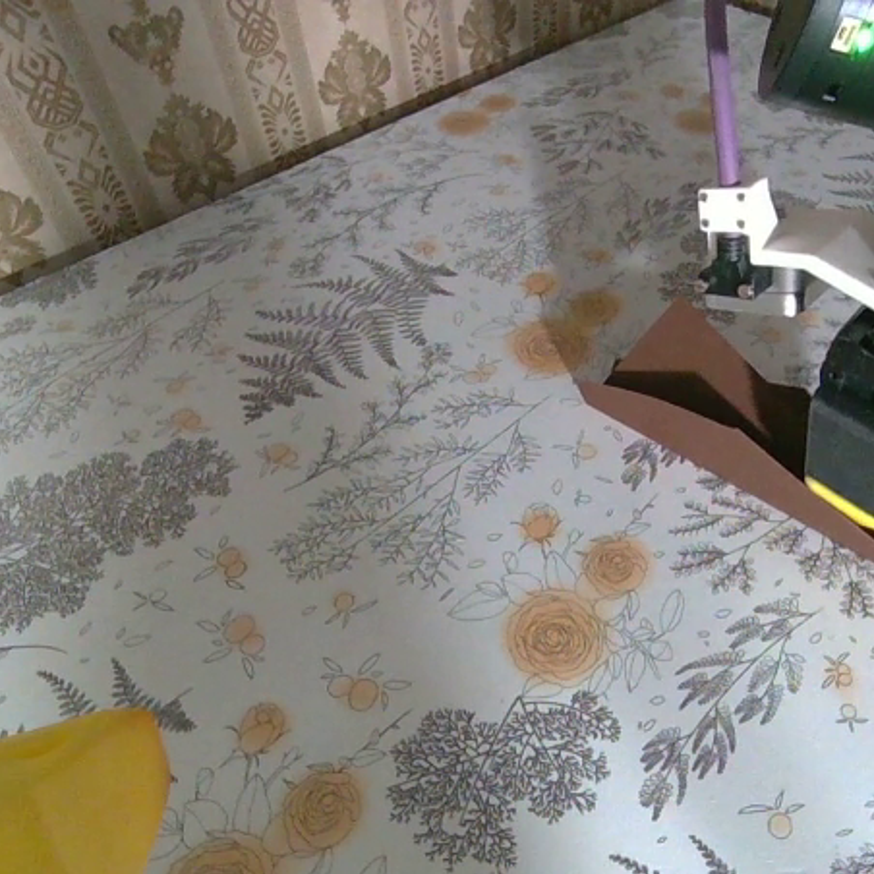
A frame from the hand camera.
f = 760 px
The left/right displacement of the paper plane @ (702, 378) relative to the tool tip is 80 mm right.
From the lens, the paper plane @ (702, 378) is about 350 mm away.
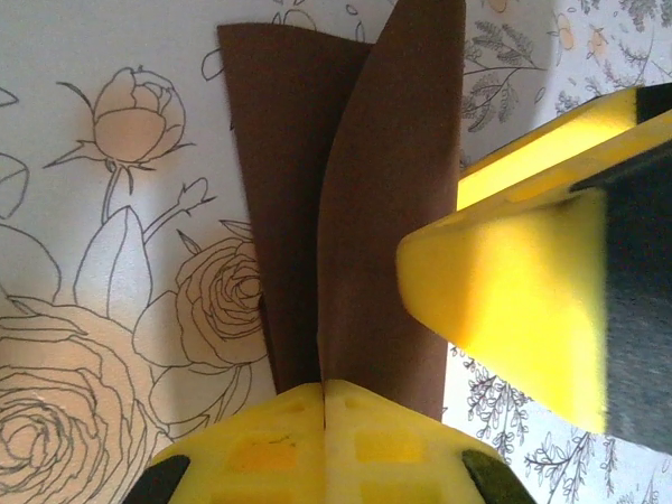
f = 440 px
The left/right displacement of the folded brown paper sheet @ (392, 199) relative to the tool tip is 17 mm right.
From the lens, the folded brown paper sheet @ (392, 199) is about 110 mm away.
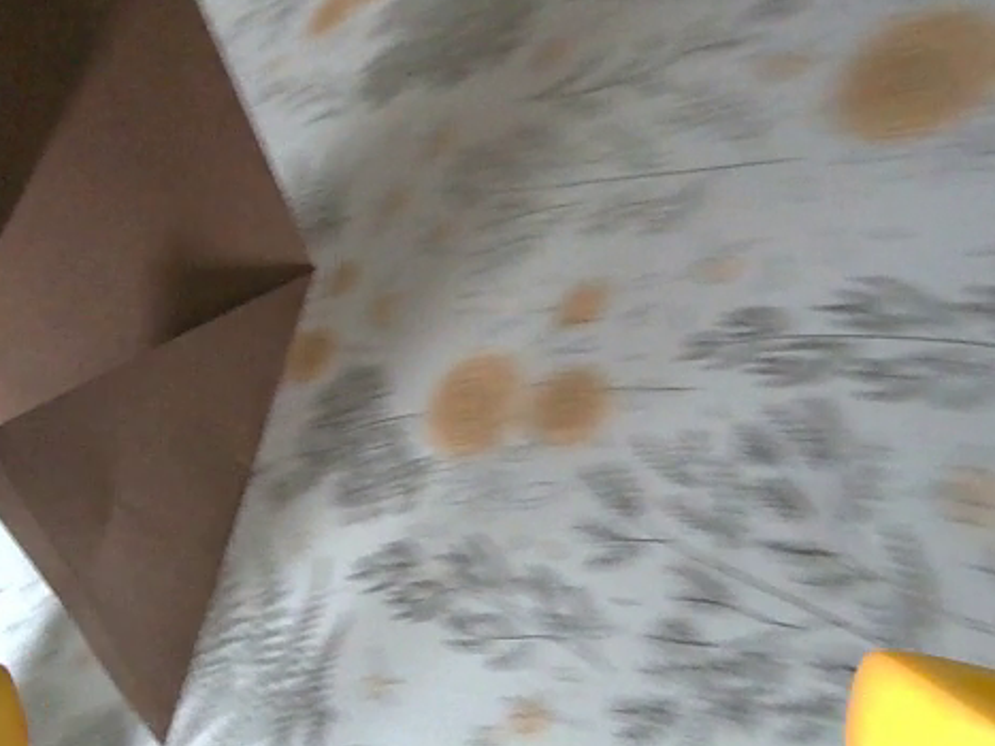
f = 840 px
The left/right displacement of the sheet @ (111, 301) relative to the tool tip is 70 mm left.
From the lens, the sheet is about 184 mm away.
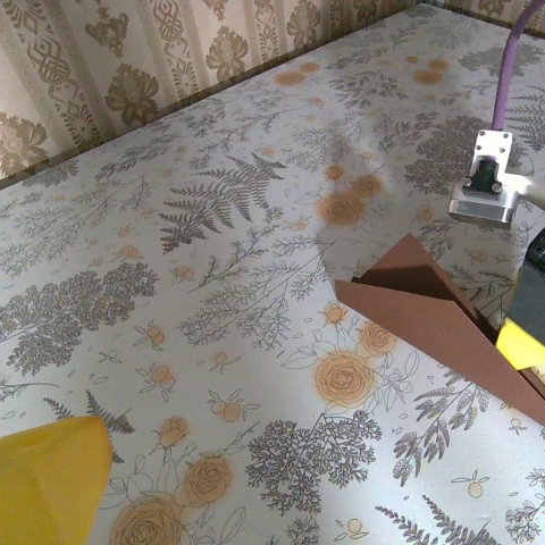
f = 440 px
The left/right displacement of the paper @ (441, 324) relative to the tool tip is 76 mm right.
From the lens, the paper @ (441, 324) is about 287 mm away.
